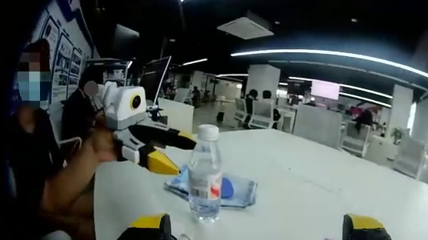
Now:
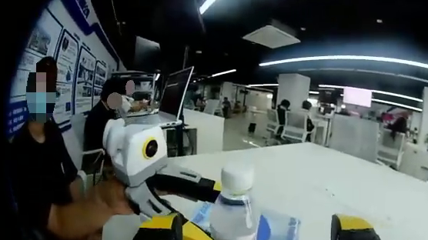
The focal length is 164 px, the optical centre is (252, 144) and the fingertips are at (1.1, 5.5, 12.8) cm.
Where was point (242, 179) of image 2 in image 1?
[209, 131]
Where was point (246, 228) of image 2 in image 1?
[213, 168]
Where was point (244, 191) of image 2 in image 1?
[210, 140]
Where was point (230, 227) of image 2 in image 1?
[198, 166]
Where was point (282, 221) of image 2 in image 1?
[243, 183]
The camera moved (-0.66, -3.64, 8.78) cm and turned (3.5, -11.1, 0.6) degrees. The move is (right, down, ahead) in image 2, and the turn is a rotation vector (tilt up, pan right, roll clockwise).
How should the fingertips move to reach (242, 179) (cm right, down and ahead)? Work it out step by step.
Same point in image 1: (209, 131)
Lens distortion: small
With the camera's turn undone = (209, 131) rotated by (-3.5, 11.1, -0.6) degrees = (242, 142)
Disparity in y = 142 − 179 = -37 px
Pixels from centre = 142 − 144 = -2 px
Depth = (focal length × move down − pixels from centre × move ahead) ÷ disparity = (164 × (-3.64) − (-2) × 8.78) ÷ (-37) = (-596.96 − (-17.56)) ÷ (-37) = -579.4 ÷ (-37) = 15.7 cm
Right of the camera = (x − centre x) × depth ÷ focal length = (242 − 252) × 15.7 ÷ 164 = -1.0 cm
Down from the camera = (y − centre y) × depth ÷ focal length = (179 − 144) × 15.7 ÷ 164 = 3.4 cm
Offset = (right, down, depth) − fingertips = (-1.0, 3.4, 15.7) − (1.1, 5.5, 12.8) = (-2.1, -2.1, 2.9) cm
If I closed now, would that point be between the fingertips? no
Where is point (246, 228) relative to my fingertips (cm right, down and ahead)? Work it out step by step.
Same point in image 1: (213, 168)
Lens distortion: too large to triangulate
Depth by eye ≈ 15.1 cm
Right of the camera ≈ -0.6 cm
Down from the camera ≈ 8.6 cm
Offset = (right, down, depth) − fingertips = (-0.6, 8.6, 15.1) − (1.1, 5.5, 12.8) = (-1.7, 3.1, 2.3) cm
If I closed now, would that point be between the fingertips? no
